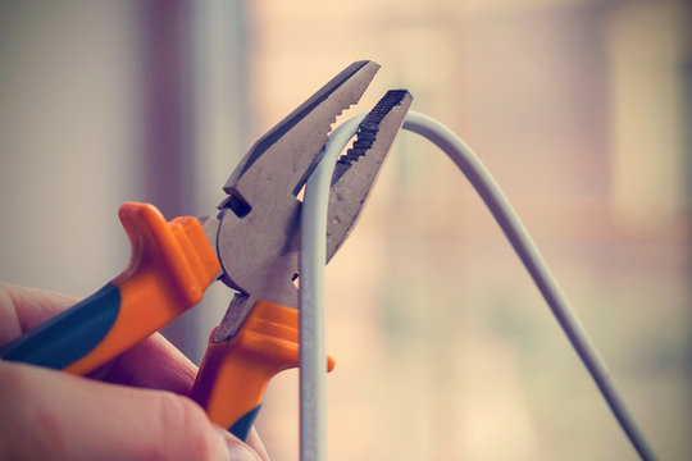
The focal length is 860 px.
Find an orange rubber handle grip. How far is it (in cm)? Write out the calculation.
Position in the image: (154, 278)
Edge pixels: (85, 373), (190, 217)
Apparent size = √((190 - 85)² + (373 - 217)²) = 188 px
True size ≈ 4.3 cm
Depth = focal length × true size / apparent size = 860 × 4.3 / 188 = 19.7 cm
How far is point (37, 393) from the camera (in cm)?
17.2
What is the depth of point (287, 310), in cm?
21.5
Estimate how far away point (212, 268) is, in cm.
20.4
